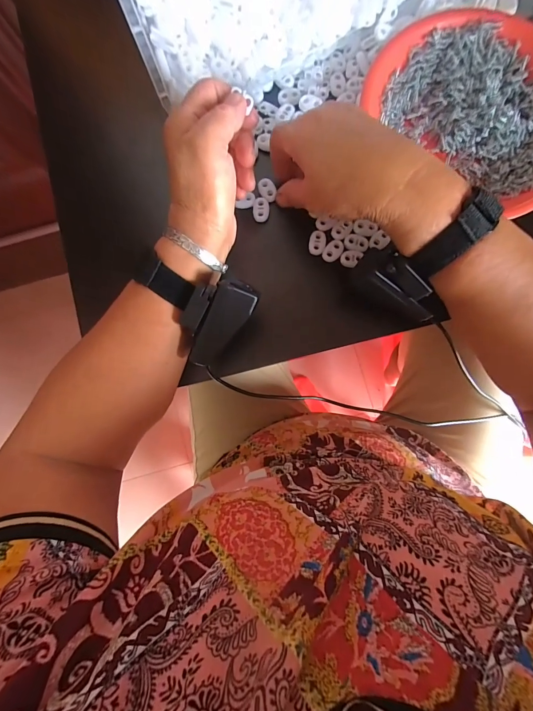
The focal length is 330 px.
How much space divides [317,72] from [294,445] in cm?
37.2

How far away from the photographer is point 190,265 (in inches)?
9.42

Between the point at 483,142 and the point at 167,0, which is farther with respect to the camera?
the point at 483,142

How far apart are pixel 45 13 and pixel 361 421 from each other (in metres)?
0.61

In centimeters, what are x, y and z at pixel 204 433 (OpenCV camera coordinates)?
(-9.0, 11.4, 47.6)

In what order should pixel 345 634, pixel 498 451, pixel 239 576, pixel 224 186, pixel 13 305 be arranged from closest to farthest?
pixel 345 634 < pixel 239 576 < pixel 224 186 < pixel 498 451 < pixel 13 305

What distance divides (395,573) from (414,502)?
51 millimetres

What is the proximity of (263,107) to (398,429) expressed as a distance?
376mm

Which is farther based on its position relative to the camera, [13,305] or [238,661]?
[13,305]

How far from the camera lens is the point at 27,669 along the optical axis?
13.6cm

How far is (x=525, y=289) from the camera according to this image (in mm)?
217

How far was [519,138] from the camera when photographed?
0.974ft

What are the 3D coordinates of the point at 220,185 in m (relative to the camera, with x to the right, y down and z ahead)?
(-0.032, -0.118, 0.226)

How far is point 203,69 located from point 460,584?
1.358 feet

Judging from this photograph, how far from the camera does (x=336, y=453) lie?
32.7 cm

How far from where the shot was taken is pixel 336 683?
0.488ft

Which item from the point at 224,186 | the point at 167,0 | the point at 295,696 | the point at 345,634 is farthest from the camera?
the point at 167,0

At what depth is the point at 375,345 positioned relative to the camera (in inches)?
38.48

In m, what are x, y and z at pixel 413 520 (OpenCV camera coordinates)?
(0.094, 0.105, 0.209)

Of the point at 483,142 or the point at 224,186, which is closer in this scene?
the point at 224,186

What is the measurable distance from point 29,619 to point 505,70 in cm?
53.4

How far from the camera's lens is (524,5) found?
311 millimetres

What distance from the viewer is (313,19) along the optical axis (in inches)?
11.34
